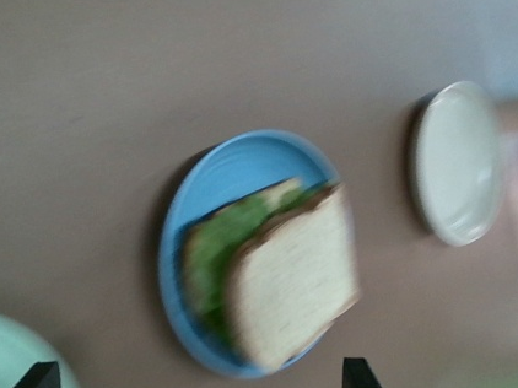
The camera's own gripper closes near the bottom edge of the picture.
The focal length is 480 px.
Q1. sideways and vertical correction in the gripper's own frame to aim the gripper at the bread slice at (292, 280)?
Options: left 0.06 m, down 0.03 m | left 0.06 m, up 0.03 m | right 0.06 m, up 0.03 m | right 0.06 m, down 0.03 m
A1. right 0.06 m, down 0.03 m

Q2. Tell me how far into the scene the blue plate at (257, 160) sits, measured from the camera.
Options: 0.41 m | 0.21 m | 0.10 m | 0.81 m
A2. 0.41 m

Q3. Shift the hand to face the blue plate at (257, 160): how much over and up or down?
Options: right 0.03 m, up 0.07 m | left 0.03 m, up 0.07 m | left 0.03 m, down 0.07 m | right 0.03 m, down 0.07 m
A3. right 0.03 m, up 0.07 m

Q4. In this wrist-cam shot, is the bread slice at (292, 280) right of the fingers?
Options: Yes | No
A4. Yes

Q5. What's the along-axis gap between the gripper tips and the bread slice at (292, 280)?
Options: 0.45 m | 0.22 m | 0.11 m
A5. 0.22 m

